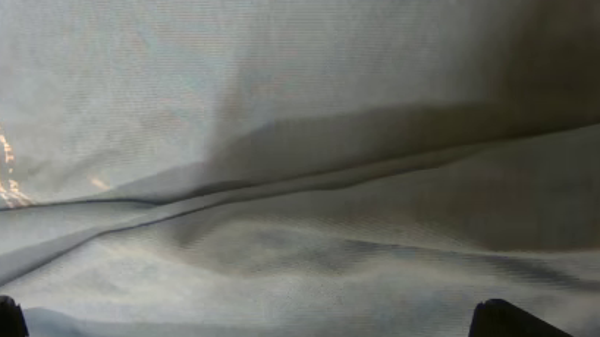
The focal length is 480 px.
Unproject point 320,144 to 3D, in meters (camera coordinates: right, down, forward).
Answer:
(0.006, -0.008, 0.147)

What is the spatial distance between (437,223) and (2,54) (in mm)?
164

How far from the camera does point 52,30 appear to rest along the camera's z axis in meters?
0.156

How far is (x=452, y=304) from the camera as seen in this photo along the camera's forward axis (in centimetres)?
15.8

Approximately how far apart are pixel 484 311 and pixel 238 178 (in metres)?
0.088

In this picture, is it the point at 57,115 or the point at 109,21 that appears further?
the point at 57,115

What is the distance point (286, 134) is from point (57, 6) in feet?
0.294

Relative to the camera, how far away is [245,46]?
14.0 centimetres

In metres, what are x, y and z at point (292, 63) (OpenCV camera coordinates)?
(-0.002, -0.031, 0.138)

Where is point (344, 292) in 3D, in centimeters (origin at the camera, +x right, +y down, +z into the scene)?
(1.4, 4.2, 16.8)

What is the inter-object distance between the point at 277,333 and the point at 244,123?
85 mm

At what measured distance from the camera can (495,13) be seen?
4.71 inches

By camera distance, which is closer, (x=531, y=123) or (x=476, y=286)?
(x=531, y=123)

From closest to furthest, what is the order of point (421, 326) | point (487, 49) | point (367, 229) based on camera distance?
point (487, 49) < point (367, 229) < point (421, 326)

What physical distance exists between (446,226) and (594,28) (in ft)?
0.197

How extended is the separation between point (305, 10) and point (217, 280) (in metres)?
0.104

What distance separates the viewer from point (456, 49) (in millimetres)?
125

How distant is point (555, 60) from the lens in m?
0.121

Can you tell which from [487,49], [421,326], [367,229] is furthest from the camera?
[421,326]

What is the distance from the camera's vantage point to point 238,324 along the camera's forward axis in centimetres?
18.9

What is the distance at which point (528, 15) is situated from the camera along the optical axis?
0.118 metres

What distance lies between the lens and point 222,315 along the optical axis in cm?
19.0
